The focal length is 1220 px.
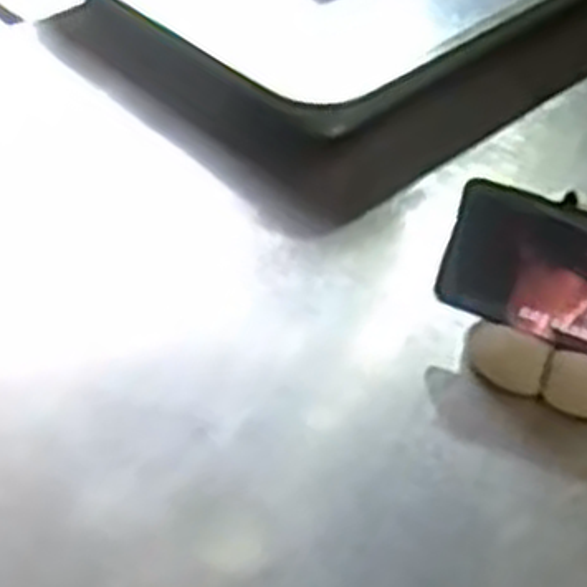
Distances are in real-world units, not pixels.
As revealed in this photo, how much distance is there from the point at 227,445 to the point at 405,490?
0.333 ft

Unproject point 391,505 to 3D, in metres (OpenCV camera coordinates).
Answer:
(0.050, 0.108, 0.631)

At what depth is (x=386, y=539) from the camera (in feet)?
2.017

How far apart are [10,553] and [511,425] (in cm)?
27.1

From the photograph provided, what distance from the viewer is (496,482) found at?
644 millimetres

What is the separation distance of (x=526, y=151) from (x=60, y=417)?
368mm

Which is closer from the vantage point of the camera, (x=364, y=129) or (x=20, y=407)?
(x=20, y=407)

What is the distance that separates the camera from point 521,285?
0.685 metres

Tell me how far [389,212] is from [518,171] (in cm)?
9.7

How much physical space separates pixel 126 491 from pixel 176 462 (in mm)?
30

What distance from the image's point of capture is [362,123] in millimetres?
862

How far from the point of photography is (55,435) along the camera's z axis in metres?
0.692

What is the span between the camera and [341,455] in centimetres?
65.8

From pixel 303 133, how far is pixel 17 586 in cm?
39.1

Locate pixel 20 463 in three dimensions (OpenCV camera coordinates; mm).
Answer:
(-146, 91, 677)

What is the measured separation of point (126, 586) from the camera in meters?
0.613

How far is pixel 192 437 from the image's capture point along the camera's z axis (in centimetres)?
68.0

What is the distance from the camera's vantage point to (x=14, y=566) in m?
0.626

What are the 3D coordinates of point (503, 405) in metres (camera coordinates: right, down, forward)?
(0.118, 0.063, 0.688)
